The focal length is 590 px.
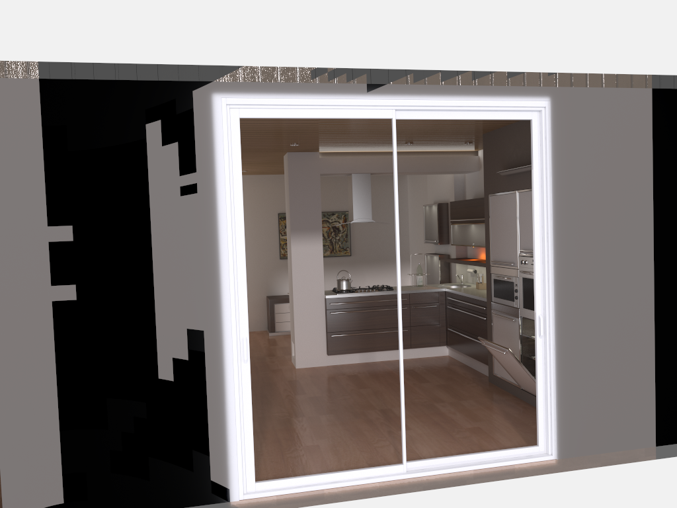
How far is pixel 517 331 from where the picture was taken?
5.80 metres

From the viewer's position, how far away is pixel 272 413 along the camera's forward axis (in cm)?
560

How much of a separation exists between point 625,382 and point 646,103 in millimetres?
2082

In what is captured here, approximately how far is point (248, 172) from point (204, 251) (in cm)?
604

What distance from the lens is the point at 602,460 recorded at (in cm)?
438

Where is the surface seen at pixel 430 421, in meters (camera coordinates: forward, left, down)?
(5.23, -0.82, 1.49)

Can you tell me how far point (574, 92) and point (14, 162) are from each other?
3.74 meters

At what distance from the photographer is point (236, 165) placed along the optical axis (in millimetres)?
3766

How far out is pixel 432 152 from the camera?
7668mm

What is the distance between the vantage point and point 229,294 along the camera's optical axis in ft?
12.3

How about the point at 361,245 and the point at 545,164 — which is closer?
the point at 545,164

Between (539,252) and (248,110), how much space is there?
229 cm

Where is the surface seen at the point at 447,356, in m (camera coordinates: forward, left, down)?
(7.75, -1.45, 1.35)

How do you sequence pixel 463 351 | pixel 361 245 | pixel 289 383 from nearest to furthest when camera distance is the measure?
1. pixel 289 383
2. pixel 463 351
3. pixel 361 245

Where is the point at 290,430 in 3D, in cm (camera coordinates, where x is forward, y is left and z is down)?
(512, 42, 154)

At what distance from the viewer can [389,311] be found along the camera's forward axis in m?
7.51

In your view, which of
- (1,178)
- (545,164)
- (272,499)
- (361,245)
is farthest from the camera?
(361,245)

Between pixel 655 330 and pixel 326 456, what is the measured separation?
2.68 meters

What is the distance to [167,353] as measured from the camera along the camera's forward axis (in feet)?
12.1

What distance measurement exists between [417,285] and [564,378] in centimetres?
376

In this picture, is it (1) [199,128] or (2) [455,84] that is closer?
(1) [199,128]

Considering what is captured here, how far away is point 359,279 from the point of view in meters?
10.5
